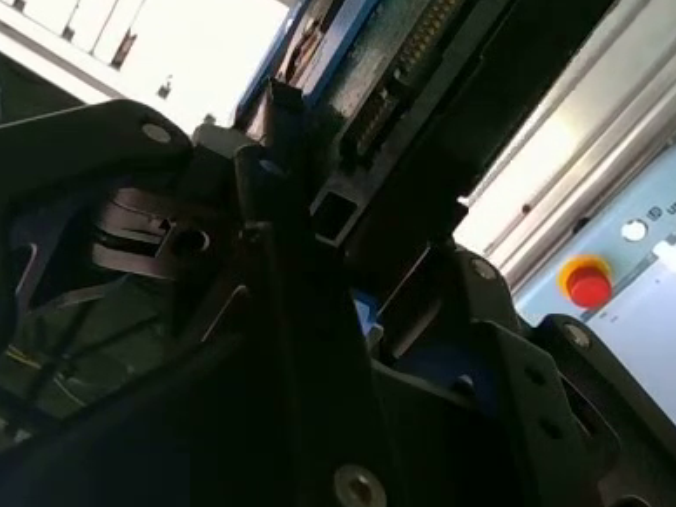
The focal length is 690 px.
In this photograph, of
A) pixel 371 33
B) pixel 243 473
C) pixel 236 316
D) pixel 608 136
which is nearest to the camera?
pixel 243 473

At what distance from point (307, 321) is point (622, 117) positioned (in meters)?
0.478

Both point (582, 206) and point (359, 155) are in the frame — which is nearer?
point (359, 155)

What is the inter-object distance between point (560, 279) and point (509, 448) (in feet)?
1.512

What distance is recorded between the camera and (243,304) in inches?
3.59

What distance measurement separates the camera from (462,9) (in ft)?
0.363

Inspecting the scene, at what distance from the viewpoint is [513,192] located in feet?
1.753

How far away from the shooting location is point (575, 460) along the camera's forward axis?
0.086 m

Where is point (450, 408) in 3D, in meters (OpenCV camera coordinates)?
(0.015, 0.020, 0.093)

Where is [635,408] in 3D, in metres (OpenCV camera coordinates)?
(0.045, 0.024, 0.110)

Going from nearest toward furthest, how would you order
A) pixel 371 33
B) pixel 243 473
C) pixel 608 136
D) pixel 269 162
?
pixel 243 473, pixel 269 162, pixel 371 33, pixel 608 136

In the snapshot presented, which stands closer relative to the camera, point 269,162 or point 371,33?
point 269,162

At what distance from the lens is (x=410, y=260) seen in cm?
13.0

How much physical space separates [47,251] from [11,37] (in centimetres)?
46.8

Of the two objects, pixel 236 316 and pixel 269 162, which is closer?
pixel 236 316

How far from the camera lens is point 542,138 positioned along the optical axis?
51.1cm

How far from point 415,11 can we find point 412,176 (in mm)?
29

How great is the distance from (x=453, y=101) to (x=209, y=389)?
0.217 ft

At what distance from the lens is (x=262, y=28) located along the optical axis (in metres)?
0.475

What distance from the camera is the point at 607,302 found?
54.1 cm

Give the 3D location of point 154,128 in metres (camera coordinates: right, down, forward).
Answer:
(-0.030, -0.020, 0.110)

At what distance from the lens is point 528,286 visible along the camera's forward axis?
533mm

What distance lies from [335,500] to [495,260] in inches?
20.38
